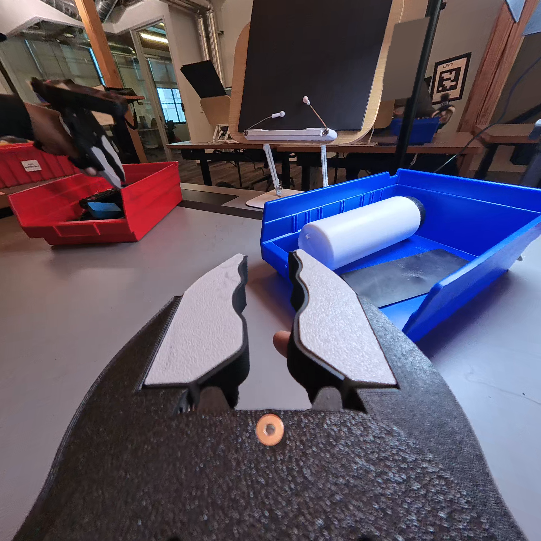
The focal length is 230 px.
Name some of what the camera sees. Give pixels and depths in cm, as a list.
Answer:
- grey table (87, 292): 32.5 cm

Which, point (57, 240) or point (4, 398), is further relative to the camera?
point (57, 240)

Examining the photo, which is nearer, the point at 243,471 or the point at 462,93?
the point at 243,471

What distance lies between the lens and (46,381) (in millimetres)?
214

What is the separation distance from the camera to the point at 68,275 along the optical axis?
1.200ft

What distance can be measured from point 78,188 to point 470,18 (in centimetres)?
476.0

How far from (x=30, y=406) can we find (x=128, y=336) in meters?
0.087

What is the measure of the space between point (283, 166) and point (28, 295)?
81.70 inches

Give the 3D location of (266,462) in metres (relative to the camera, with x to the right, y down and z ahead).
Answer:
(-0.001, 0.038, 0.045)

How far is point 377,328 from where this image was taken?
0.079 meters

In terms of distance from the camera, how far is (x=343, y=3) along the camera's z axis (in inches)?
15.41

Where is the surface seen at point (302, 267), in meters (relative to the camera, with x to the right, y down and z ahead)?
(0.016, -0.001, 0.111)

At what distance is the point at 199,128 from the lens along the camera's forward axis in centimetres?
490.8

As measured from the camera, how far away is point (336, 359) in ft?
0.225

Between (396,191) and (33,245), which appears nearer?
(396,191)

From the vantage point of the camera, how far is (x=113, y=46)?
4.824 metres

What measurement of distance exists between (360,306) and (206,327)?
5.9 centimetres

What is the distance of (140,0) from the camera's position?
395.2cm
